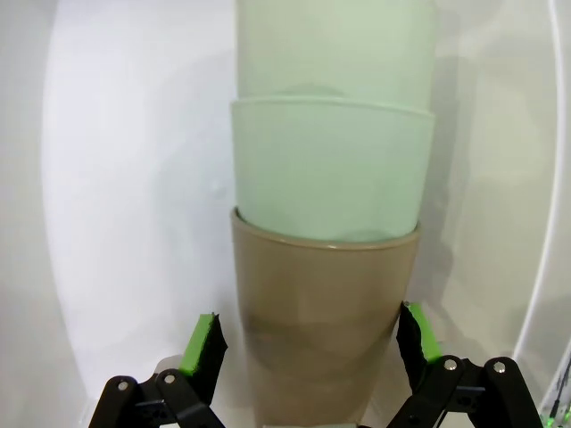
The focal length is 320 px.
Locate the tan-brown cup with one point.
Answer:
(325, 329)

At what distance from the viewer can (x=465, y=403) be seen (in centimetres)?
8.1
